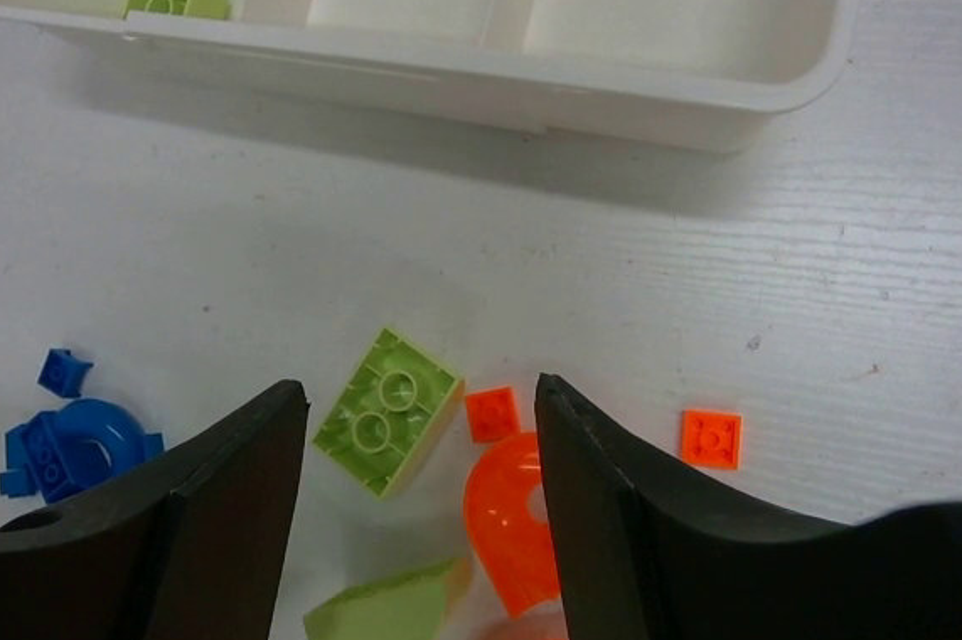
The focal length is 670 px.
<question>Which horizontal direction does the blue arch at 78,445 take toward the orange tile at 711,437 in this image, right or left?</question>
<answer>right</answer>
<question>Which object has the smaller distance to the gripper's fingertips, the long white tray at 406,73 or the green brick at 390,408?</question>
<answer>the green brick</answer>
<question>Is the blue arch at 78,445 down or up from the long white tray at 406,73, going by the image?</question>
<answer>down</answer>
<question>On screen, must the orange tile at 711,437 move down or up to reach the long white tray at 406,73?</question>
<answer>up</answer>
